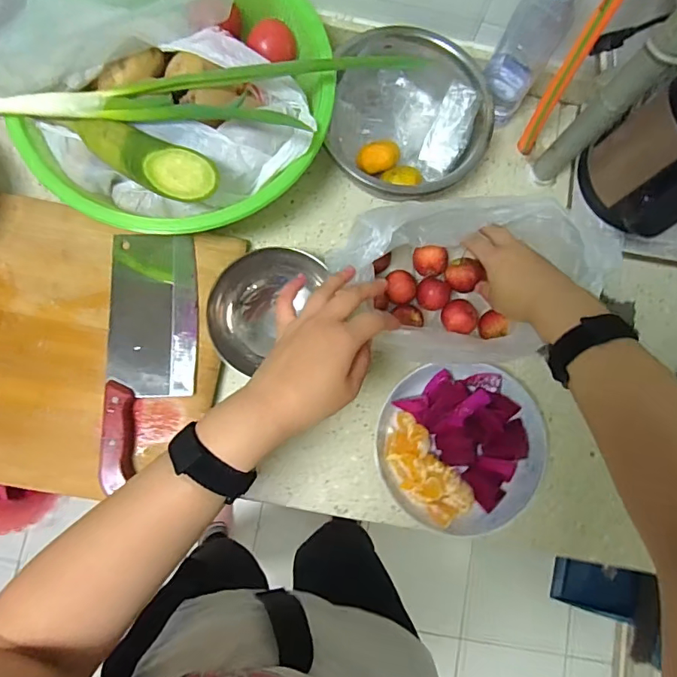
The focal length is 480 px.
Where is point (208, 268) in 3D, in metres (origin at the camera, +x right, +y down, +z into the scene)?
(-0.150, -0.080, 0.549)

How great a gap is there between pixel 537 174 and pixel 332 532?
2.286 ft

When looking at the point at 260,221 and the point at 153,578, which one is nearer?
the point at 153,578

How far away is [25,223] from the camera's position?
0.554 m

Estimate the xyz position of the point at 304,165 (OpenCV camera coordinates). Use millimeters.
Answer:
(-35, -179, 491)

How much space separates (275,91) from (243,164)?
0.307 feet

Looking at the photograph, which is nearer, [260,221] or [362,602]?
[260,221]

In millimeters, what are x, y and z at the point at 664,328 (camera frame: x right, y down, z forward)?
(417, -13, 609)

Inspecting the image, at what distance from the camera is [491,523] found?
0.536m

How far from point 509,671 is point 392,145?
1422mm

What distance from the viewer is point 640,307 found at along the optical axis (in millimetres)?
613

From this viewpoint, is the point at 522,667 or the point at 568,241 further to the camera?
the point at 522,667

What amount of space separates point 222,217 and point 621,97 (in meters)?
0.412

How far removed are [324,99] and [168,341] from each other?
12.48 inches

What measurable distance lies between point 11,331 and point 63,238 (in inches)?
4.72

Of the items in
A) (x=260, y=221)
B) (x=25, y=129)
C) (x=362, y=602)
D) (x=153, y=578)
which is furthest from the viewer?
(x=362, y=602)

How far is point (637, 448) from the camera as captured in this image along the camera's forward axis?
0.323 metres

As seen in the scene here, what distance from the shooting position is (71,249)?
55.3cm

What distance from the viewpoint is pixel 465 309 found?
56.1 cm

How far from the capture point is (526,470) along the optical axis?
551 mm

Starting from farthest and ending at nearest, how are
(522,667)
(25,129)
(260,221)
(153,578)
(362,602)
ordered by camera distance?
1. (522,667)
2. (362,602)
3. (260,221)
4. (25,129)
5. (153,578)

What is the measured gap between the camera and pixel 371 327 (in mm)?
382

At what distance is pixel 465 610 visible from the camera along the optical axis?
132.9cm
